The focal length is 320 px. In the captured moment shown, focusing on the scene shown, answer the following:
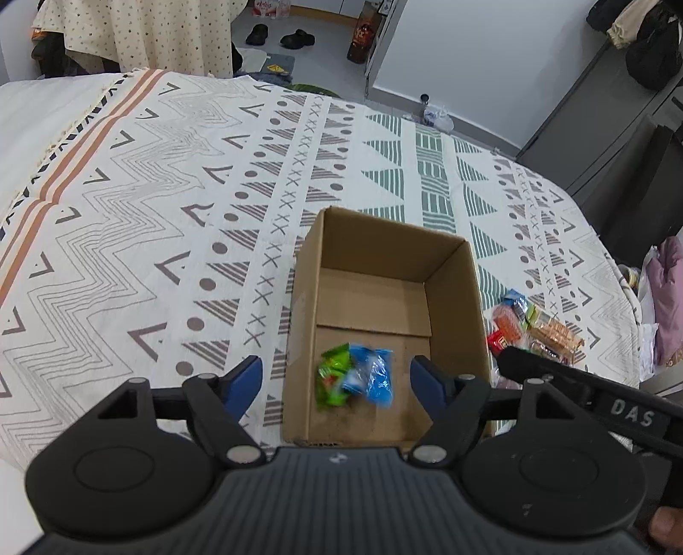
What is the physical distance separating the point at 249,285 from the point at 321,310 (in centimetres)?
8.3

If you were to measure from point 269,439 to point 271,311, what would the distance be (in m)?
0.131

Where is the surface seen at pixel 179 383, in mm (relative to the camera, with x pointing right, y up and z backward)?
(-151, -94, -268)

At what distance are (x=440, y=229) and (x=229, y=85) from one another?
1.554ft

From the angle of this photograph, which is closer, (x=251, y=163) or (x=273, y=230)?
(x=273, y=230)

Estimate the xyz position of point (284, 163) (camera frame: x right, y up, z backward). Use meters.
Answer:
(-0.077, 0.181, -0.445)

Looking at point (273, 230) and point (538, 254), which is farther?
point (538, 254)

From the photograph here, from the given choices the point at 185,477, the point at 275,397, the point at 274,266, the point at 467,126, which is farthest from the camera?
the point at 467,126

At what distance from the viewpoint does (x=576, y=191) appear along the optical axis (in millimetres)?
1074

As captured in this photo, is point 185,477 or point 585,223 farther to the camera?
point 585,223

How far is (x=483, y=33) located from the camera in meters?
0.958

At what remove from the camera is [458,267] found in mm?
315

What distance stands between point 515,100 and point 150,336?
5.765 feet

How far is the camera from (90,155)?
1.198 feet

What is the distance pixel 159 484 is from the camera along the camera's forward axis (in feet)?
0.148

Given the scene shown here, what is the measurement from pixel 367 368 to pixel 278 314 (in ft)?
0.372

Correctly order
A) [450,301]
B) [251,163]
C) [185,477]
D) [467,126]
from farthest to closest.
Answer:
[467,126], [251,163], [450,301], [185,477]

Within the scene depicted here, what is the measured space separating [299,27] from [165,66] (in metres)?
1.689

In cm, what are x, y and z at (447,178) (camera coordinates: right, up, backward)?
(19.6, 18.9, -51.5)

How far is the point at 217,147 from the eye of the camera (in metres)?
0.431

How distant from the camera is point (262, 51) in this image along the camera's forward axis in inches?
55.36

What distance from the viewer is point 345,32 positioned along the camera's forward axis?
177.1cm

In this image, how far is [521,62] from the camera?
40.60 inches
